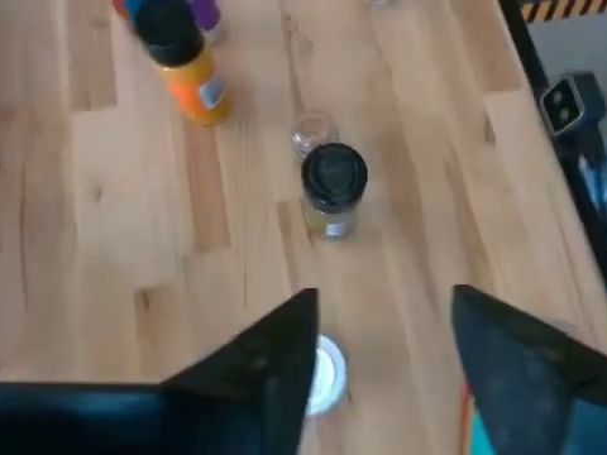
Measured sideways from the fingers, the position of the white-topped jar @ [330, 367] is 22mm left.
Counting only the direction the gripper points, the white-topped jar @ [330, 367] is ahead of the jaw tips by 180mm.
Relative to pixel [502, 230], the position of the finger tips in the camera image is lower.
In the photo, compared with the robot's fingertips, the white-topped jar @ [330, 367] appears lower.
